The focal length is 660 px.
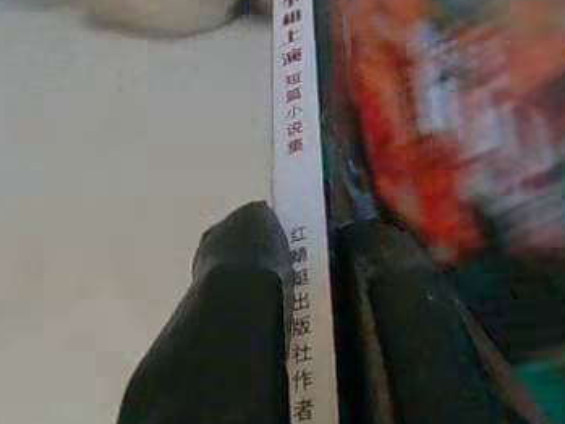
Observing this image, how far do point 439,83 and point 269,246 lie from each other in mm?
88

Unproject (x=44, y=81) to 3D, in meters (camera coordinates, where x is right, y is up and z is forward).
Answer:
(-0.302, 0.164, 0.811)

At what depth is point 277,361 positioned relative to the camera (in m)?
0.067

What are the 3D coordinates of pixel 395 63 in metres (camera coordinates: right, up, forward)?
(0.025, 0.032, 0.144)

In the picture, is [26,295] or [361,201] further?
[26,295]

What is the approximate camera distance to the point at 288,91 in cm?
10.9

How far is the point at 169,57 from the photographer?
0.885 meters

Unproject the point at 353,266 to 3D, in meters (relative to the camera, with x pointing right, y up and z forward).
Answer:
(0.009, -0.007, 0.084)

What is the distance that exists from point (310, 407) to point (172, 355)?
2.0cm

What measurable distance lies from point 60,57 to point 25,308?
50.7cm

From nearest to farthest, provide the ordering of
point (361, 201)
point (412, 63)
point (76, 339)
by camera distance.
point (361, 201)
point (412, 63)
point (76, 339)

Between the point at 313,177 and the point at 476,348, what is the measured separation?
0.128ft

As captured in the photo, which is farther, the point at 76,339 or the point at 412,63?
the point at 76,339

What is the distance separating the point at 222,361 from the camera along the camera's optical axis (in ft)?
0.214

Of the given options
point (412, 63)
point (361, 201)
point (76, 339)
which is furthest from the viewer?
point (76, 339)

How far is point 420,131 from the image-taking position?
14.1 centimetres

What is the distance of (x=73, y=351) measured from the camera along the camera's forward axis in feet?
1.435

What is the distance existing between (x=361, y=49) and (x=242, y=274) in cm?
7.3

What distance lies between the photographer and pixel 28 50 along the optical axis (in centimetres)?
89.1

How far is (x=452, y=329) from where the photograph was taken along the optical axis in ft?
0.226

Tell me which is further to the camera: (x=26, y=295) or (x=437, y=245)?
(x=26, y=295)

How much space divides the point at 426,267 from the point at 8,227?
1.759 feet

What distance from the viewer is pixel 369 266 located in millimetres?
81
